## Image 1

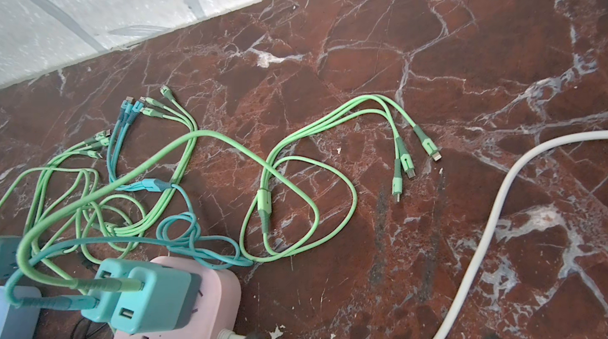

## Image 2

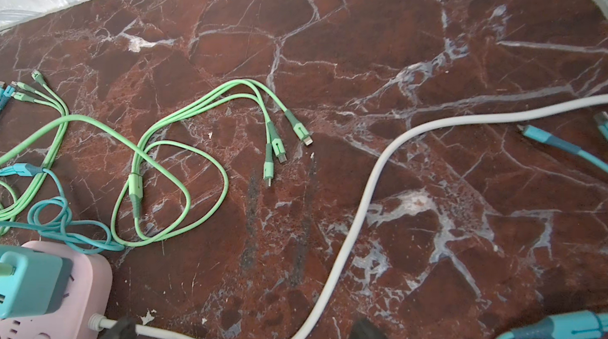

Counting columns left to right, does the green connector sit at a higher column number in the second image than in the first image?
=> No
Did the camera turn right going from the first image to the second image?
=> Yes
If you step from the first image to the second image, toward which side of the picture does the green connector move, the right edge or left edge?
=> Left edge
